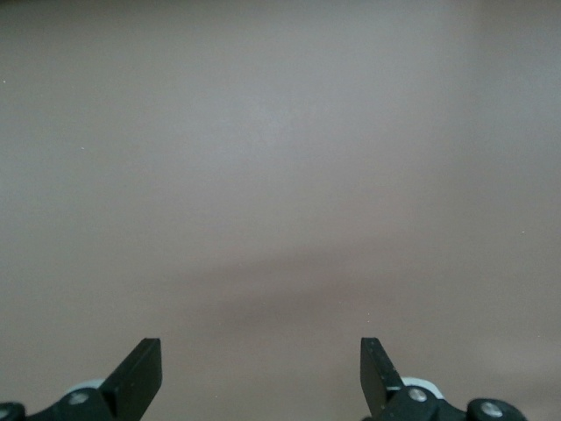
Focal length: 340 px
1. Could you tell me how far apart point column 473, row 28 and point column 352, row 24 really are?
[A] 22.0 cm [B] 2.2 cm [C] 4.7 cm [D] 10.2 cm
[A] 22.0 cm
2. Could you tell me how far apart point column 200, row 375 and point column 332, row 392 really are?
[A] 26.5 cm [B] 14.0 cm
[A] 26.5 cm
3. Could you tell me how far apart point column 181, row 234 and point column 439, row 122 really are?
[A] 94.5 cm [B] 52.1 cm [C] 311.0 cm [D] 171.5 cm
[B] 52.1 cm
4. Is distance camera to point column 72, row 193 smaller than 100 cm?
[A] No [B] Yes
[B] Yes
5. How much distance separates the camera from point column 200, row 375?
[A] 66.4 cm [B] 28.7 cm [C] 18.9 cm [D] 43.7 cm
[A] 66.4 cm
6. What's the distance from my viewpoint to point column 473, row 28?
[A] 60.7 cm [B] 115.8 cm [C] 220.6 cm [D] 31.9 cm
[A] 60.7 cm
